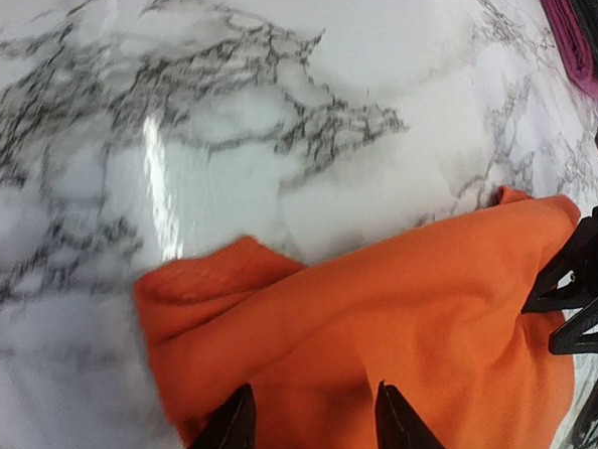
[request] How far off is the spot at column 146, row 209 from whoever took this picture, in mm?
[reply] 94 millimeters
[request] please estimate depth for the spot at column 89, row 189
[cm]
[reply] 8.6 centimeters
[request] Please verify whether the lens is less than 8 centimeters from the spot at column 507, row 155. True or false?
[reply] false
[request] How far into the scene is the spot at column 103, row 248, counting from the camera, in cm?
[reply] 8.7 centimeters
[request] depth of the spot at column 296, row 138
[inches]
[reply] 4.7 inches
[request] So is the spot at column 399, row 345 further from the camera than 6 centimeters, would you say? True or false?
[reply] true
